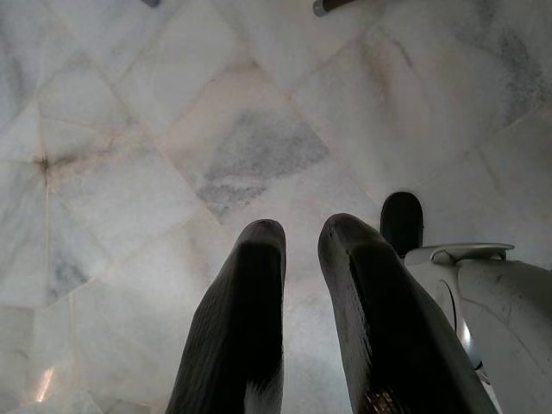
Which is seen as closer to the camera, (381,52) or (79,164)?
(381,52)

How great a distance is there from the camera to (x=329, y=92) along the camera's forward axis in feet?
2.12

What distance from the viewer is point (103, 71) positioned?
731 millimetres

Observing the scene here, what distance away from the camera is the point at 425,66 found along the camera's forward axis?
24.42 inches

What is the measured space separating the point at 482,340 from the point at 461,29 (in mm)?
580

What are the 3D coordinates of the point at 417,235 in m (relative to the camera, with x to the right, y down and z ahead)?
(0.241, 0.051, 0.613)

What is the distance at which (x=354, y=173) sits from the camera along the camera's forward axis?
0.65m

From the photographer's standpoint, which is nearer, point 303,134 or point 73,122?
point 303,134

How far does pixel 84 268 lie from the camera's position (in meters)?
0.76

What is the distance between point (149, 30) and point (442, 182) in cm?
63.6

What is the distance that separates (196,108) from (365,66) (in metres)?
0.33

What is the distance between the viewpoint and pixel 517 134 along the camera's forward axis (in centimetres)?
60.0

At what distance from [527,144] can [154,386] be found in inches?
33.32

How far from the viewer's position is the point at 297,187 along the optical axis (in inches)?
26.15

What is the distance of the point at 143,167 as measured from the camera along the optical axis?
28.39 inches

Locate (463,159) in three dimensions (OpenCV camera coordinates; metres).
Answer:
(0.321, -0.083, 0.613)

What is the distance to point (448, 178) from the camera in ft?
2.03

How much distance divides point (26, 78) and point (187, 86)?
15.01 inches

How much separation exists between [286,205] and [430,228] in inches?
10.29

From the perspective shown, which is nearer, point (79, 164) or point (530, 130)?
point (530, 130)

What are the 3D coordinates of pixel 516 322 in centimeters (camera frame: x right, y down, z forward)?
(12.8, 6.3, 19.1)
